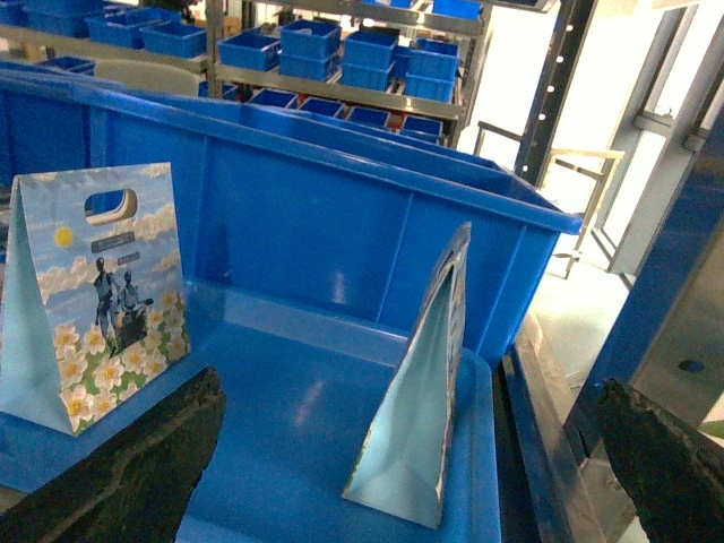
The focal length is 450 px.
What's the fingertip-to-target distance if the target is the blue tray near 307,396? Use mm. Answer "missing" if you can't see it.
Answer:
272mm
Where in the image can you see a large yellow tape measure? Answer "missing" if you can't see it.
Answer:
missing
